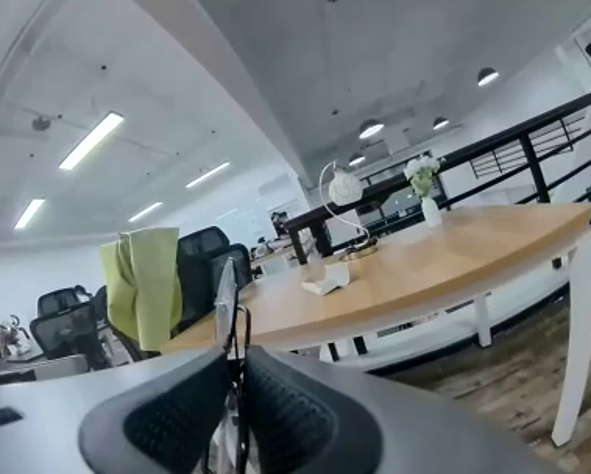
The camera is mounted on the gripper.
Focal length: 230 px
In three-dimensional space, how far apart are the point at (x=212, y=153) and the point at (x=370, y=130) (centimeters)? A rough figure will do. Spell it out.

three hundred seventy-one centimetres

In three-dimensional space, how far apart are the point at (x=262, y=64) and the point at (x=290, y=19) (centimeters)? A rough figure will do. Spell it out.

eighty-one centimetres

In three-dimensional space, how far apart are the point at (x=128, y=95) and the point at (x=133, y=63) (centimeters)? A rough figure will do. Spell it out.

sixty-one centimetres

